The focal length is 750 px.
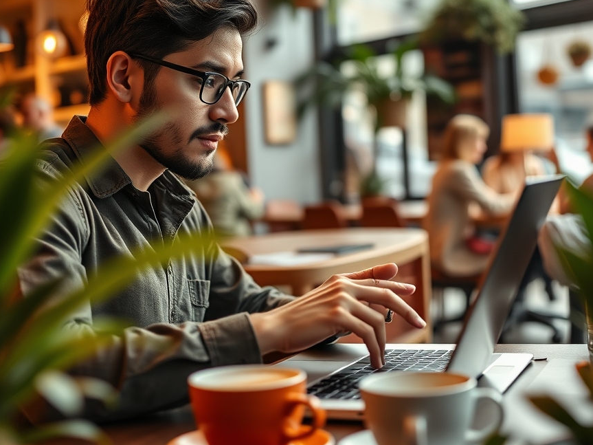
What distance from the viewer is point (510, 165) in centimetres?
580

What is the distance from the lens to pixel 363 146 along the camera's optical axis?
7.93m

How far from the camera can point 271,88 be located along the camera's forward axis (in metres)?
7.63

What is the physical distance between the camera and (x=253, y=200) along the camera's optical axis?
19.9ft

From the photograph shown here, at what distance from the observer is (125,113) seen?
1468mm

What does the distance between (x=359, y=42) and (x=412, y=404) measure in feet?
24.8

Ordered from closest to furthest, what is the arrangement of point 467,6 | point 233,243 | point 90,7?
point 90,7 → point 233,243 → point 467,6

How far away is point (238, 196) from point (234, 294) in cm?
372

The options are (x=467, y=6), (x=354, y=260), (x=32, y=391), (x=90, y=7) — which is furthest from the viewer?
(x=467, y=6)

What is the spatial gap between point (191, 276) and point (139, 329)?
1.64ft

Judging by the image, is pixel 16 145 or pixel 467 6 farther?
pixel 467 6

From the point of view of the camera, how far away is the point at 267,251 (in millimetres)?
2934

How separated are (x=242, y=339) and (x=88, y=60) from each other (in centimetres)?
85

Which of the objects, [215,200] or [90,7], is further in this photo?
[215,200]

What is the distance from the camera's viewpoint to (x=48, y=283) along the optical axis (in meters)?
0.42

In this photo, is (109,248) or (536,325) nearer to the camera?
(109,248)

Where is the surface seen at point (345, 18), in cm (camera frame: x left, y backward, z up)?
(-52, -803, 219)

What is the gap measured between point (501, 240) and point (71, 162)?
2.63 feet

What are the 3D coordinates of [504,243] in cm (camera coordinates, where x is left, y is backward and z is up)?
(-23, -84, -2)

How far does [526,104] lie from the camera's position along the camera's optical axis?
265 inches

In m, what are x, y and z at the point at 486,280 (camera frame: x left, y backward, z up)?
(-0.21, -0.82, -0.06)

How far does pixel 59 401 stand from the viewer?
396mm

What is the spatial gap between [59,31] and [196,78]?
536 cm
